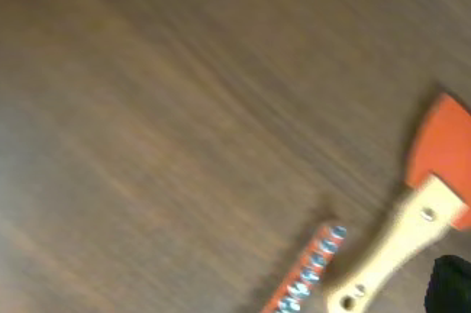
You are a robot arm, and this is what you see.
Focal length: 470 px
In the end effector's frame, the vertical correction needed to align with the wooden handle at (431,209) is 144 millimetres down.
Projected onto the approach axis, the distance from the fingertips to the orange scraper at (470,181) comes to 223 millimetres.
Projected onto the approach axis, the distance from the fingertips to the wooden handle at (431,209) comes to 214 millimetres.
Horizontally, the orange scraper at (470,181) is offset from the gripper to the right.
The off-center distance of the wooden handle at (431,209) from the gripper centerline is 166 millimetres to the right.
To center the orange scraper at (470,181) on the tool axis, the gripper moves 196 millimetres to the right and 126 millimetres down.
